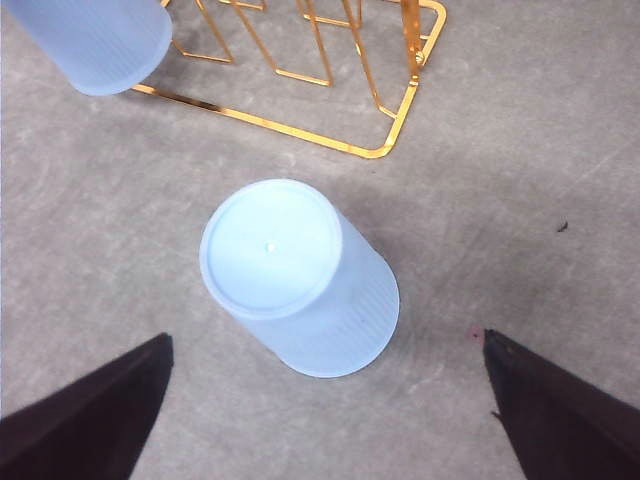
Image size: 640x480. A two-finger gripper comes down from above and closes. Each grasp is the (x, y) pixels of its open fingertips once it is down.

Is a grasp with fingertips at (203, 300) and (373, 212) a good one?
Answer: Yes

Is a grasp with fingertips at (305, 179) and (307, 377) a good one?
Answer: Yes

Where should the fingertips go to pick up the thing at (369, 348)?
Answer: [[239, 349], [369, 217]]

